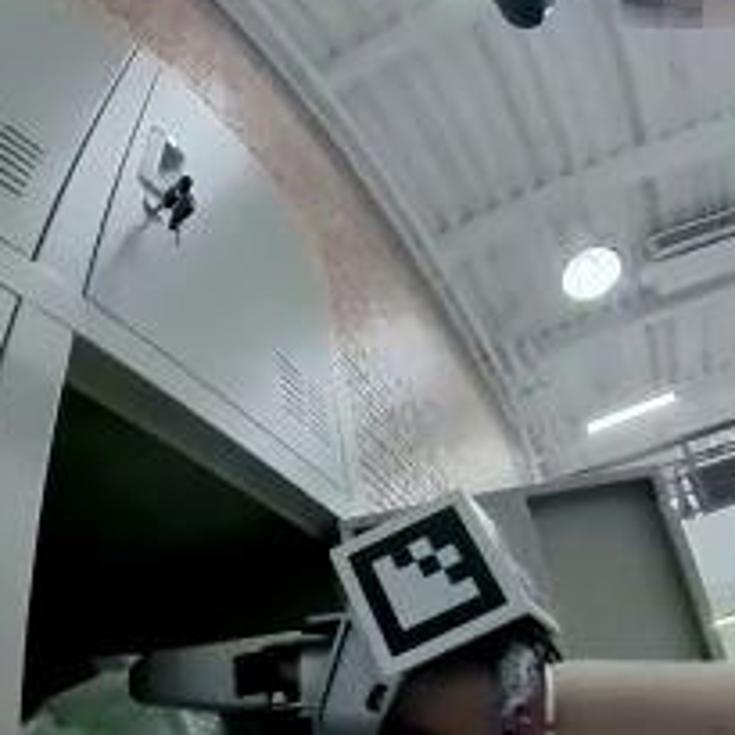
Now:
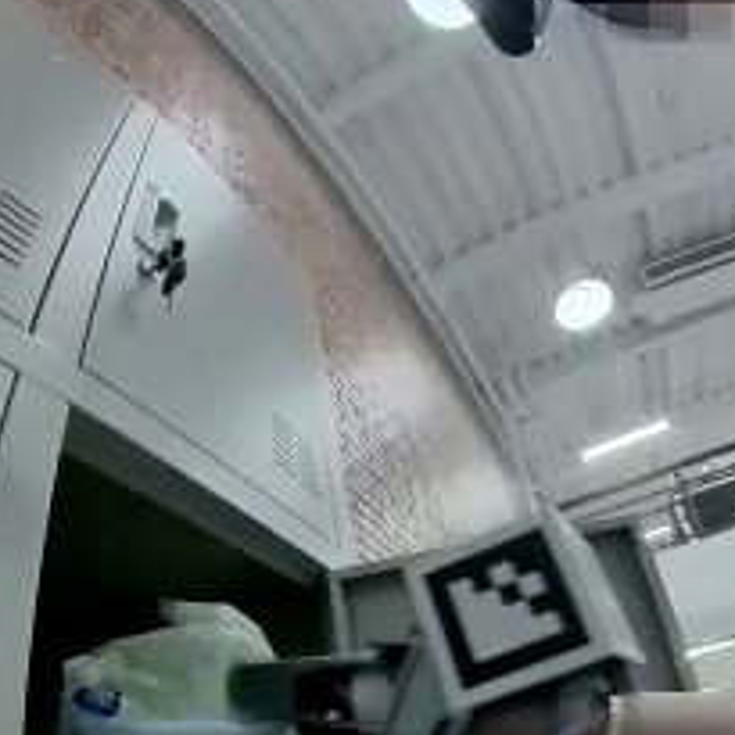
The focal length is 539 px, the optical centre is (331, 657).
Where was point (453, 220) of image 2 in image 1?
[458, 185]
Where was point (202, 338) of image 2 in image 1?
[210, 278]
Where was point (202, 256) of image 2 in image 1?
[209, 198]
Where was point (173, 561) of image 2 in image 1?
[185, 505]
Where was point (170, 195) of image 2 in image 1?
[175, 140]
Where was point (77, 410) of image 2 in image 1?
[81, 339]
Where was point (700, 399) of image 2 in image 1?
[709, 372]
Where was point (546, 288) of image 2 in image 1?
[553, 256]
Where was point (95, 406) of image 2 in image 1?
[100, 337]
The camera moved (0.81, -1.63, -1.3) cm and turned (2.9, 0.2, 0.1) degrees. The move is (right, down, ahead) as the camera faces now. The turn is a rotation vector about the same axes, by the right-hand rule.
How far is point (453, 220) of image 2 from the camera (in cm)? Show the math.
Same point in image 1: (458, 185)
Lens distortion: too large to triangulate
Estimated depth ≈ 358.2 cm
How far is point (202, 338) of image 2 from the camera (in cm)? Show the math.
Same point in image 1: (210, 278)
Lens distortion: too large to triangulate
Estimated depth ≈ 37.3 cm
